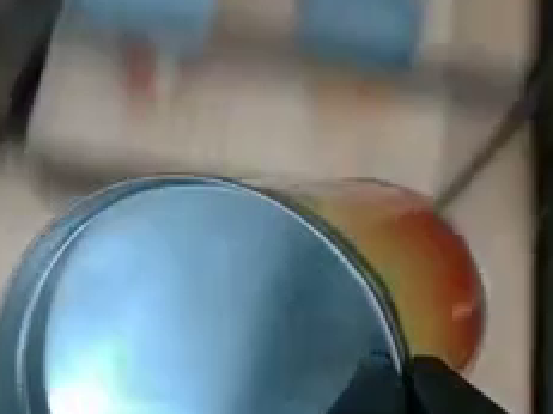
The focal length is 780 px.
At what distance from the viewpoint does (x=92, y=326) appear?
0.439ft

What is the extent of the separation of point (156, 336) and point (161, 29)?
0.223 m

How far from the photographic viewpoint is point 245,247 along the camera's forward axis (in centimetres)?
12.6

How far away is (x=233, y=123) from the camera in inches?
14.88

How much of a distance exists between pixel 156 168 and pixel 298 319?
10.03 inches

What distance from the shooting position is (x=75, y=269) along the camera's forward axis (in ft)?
0.435

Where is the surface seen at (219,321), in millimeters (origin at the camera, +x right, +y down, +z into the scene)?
(-10, 20, 131)

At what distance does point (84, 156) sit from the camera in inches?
14.58

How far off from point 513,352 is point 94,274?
0.318 meters

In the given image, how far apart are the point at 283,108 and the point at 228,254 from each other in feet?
0.858

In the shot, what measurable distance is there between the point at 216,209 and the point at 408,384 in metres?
0.046

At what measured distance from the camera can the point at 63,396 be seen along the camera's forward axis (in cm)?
13.5

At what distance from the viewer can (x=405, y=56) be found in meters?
0.360

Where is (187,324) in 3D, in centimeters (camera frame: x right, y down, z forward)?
(-1.5, 2.0, 13.2)

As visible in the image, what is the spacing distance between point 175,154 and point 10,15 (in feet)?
0.358

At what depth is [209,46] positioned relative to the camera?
38.8 cm

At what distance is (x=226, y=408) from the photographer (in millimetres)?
133

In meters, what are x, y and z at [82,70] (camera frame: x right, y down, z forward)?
(-0.092, -0.065, 0.383)
